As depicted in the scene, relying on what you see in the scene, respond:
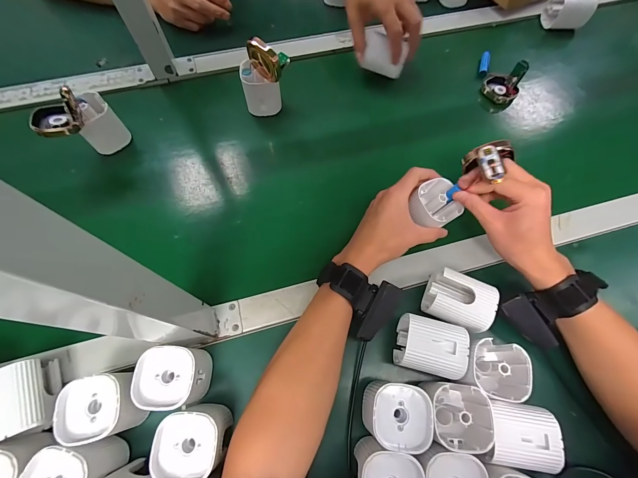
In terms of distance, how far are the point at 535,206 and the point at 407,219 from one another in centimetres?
12.4

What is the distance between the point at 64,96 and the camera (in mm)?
368

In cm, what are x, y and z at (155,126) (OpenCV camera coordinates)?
(-26.4, -18.1, 49.1)

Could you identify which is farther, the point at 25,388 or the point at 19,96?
the point at 19,96

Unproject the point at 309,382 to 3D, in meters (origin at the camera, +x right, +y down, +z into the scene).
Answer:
(-0.008, 0.135, 0.285)

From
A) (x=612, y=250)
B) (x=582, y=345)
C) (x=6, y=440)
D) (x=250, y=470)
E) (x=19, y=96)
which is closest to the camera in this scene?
(x=250, y=470)

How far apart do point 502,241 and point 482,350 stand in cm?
12.7

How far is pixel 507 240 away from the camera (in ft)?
1.09

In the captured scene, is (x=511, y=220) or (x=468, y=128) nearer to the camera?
(x=511, y=220)

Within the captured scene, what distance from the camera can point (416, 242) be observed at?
357 millimetres

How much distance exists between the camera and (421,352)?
1.005ft

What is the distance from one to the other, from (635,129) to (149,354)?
99.9 centimetres

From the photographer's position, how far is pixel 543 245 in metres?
0.32

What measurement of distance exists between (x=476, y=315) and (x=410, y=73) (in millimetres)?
501

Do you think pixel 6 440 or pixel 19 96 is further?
pixel 19 96

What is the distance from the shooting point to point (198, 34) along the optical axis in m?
0.57

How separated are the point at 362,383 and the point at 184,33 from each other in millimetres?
662

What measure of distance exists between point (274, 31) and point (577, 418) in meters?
0.76

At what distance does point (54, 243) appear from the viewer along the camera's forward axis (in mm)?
302

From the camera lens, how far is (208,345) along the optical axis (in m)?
0.35

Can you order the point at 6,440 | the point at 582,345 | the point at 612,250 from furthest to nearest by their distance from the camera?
the point at 612,250
the point at 582,345
the point at 6,440

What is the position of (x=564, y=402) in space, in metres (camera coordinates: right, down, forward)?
(0.277, 0.185, 0.342)

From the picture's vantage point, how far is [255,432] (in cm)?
26.2
